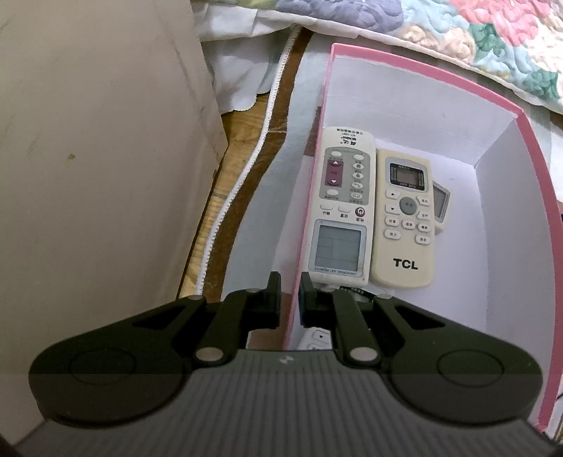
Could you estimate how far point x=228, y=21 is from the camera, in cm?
17.6cm
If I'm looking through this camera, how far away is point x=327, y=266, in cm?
18.6cm
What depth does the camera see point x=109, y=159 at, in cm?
10.5cm
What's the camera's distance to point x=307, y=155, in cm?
25.9cm
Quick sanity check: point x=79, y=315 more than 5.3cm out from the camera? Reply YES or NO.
YES
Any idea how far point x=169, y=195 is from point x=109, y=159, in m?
0.069m
